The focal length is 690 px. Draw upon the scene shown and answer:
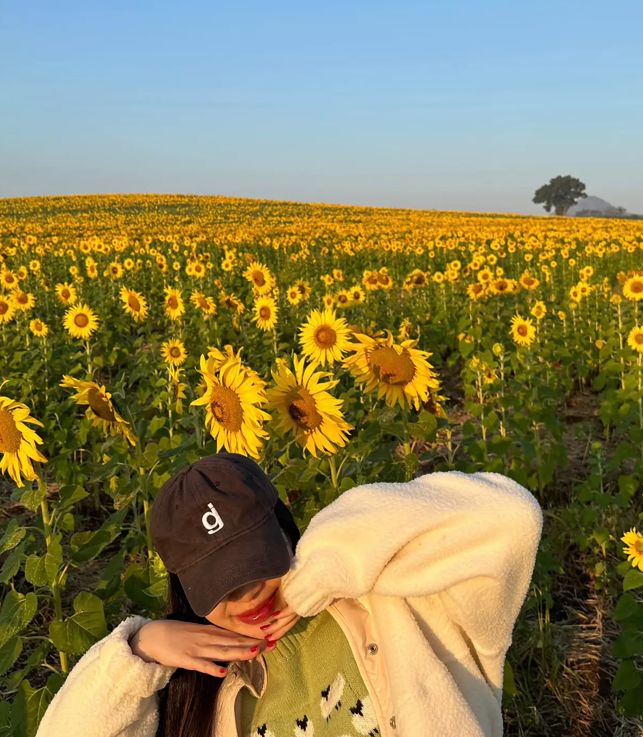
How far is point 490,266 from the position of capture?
1398cm

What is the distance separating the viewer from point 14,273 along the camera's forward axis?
34.6ft

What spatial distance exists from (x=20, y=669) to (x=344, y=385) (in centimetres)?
276

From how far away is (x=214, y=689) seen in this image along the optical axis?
1646 mm

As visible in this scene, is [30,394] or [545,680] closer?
[545,680]

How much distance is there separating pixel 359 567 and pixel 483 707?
1.63 ft

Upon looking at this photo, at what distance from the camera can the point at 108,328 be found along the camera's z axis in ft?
29.7

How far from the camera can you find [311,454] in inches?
122

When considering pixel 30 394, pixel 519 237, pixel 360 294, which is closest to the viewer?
pixel 30 394

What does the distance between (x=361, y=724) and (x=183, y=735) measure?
42cm

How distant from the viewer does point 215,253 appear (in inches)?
671

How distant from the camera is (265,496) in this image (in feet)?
5.04

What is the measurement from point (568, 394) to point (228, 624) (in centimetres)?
665

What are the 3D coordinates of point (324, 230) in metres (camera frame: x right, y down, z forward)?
(0.11, -5.06, 25.40)

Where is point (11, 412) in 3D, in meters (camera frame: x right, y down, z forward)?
(-1.09, 0.15, 2.44)

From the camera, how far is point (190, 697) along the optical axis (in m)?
1.61

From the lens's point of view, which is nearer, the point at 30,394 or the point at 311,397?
the point at 311,397

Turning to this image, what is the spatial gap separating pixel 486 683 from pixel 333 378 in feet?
5.45

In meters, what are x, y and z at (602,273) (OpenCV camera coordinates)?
(5.92, -2.00, 14.47)

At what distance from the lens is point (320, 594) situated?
150 centimetres

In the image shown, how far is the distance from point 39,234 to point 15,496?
21957 millimetres

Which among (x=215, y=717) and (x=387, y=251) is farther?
(x=387, y=251)

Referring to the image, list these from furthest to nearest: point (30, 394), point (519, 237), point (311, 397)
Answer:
point (519, 237)
point (30, 394)
point (311, 397)
